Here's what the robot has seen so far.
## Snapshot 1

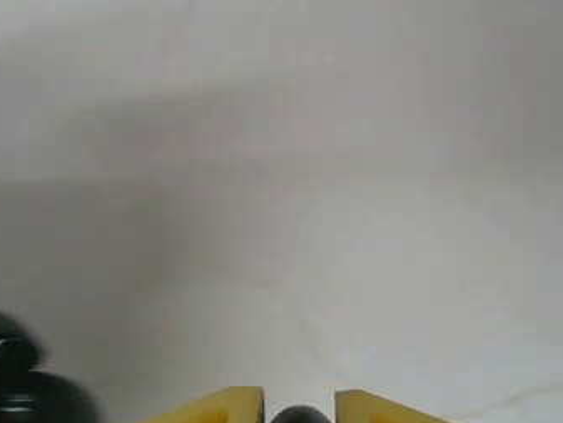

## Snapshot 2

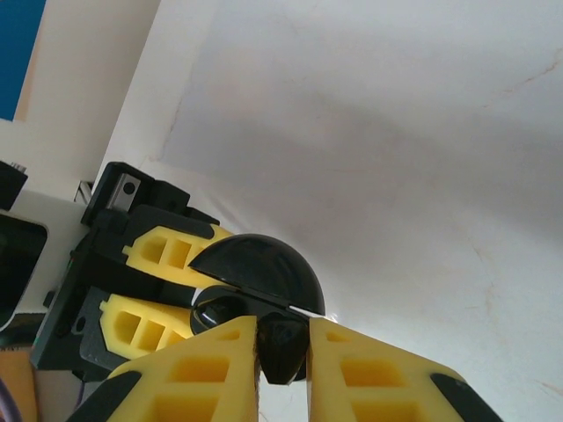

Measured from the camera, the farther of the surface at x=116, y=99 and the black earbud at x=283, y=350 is the surface at x=116, y=99.
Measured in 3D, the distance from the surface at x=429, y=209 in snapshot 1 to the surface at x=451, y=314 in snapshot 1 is 1 inch.
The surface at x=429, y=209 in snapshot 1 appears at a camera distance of 7 inches.
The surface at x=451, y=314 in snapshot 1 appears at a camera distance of 7 inches.
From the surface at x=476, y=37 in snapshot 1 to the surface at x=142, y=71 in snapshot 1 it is 5 inches.
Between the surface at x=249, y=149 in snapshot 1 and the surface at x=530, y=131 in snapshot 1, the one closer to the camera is the surface at x=530, y=131 in snapshot 1.
